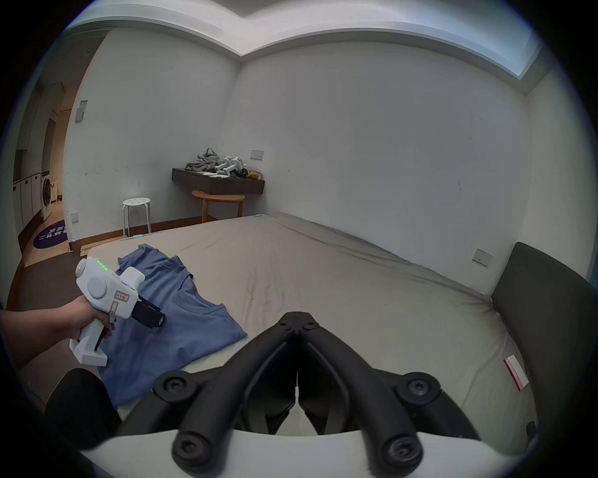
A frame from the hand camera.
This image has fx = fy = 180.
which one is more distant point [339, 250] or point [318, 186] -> Point [318, 186].
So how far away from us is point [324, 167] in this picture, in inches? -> 53.0 in.
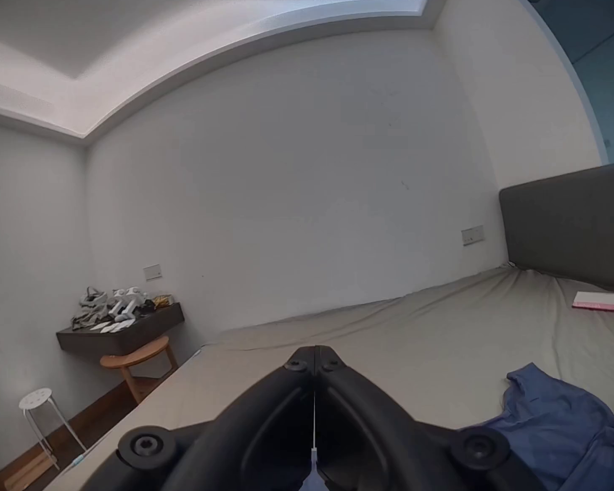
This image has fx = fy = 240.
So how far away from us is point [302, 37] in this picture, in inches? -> 49.5 in.
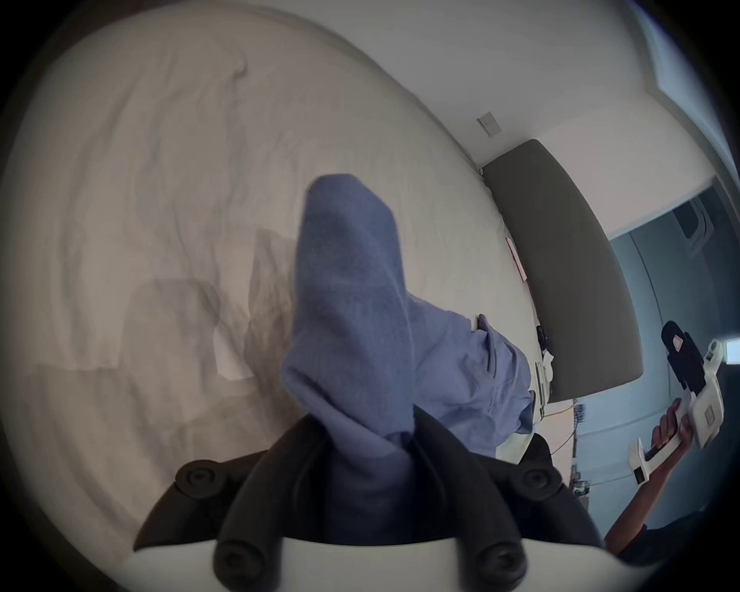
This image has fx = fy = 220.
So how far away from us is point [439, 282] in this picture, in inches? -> 9.9 in.
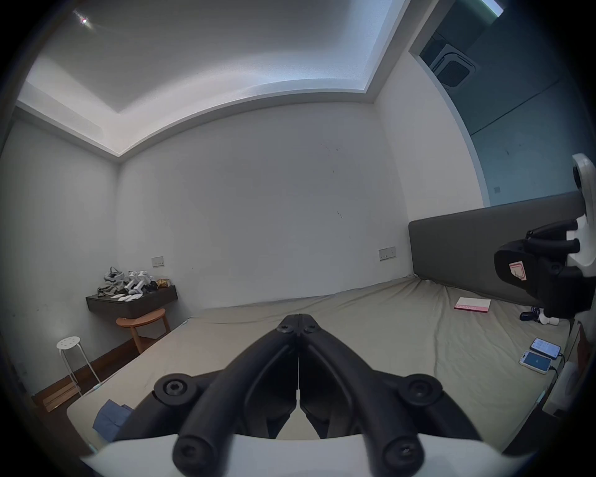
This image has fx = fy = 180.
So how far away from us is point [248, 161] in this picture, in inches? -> 56.6 in.
